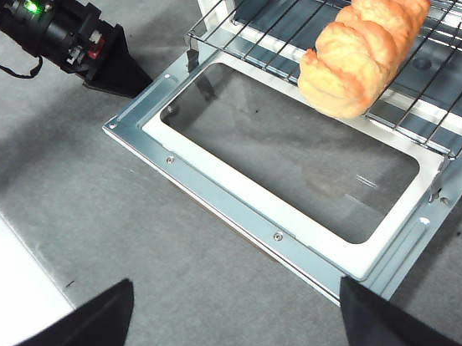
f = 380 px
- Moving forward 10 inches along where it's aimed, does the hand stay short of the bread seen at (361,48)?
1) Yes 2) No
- 2
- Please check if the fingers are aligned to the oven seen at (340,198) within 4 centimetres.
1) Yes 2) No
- 2
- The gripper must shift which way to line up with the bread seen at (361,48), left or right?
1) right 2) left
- 1
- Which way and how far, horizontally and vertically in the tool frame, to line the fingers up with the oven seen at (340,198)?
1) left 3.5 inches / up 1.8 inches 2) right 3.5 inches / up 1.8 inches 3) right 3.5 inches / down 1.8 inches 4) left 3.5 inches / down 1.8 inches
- 3
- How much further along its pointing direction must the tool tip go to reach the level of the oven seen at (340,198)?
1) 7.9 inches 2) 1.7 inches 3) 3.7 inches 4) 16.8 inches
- 1
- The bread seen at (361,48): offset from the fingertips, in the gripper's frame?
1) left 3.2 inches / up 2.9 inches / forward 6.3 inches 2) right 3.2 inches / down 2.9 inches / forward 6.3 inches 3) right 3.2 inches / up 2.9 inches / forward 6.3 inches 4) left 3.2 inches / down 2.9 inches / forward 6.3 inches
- 3
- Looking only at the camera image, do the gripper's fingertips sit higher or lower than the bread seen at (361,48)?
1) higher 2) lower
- 2
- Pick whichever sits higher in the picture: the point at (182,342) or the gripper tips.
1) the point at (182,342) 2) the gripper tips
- 2
